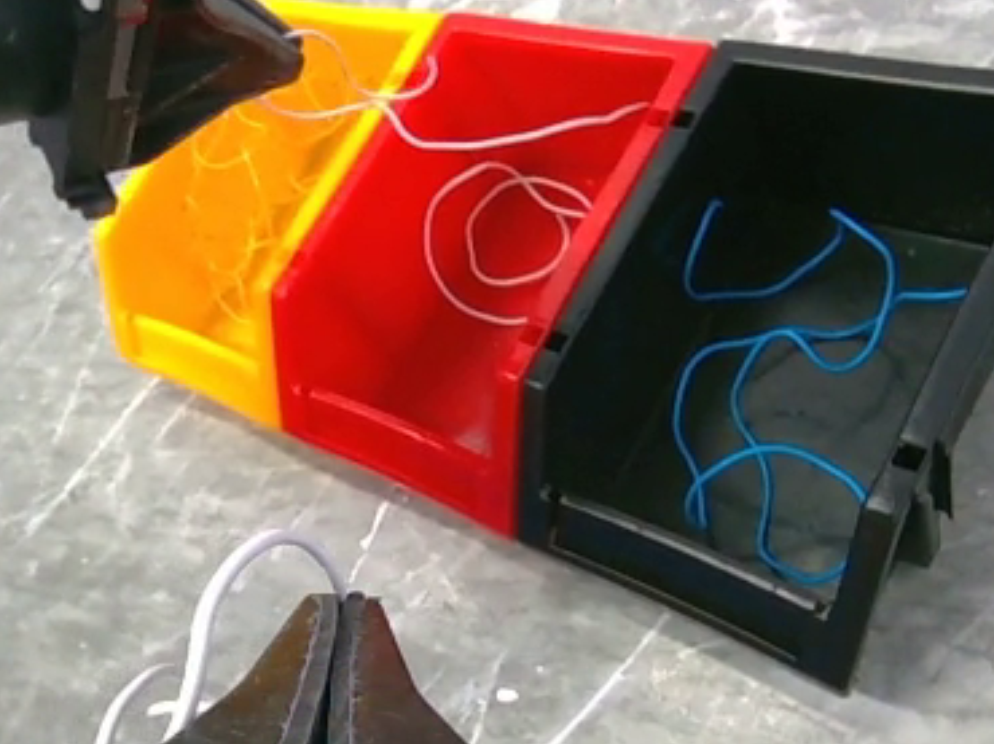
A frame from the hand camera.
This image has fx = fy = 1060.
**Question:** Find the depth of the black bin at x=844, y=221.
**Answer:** 34.9cm

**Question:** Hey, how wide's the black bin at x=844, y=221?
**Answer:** 12.2cm

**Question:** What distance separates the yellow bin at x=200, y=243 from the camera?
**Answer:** 50.2cm

